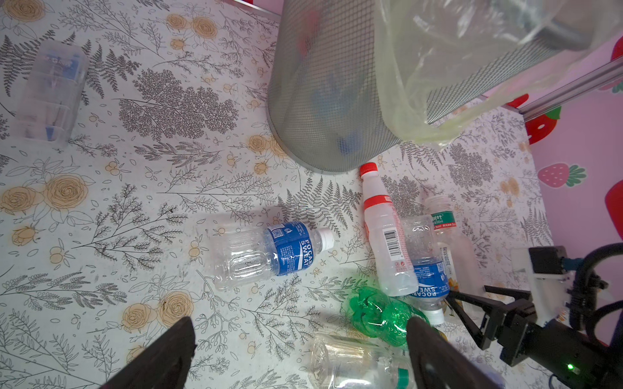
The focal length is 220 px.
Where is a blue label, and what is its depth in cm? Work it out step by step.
Position in the image: (290, 234)
Endpoints: (276, 250), (311, 243)
Size in pixels = sqrt((311 - 276)^2 + (250 - 243)^2) = 36 px
Real size ≈ 4.6 cm
Distance = focal length * real size / size in pixels = 220 * 4.6 / 36 = 28.1 cm
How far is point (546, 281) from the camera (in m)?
0.271
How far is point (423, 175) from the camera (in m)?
0.462
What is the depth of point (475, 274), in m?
0.367
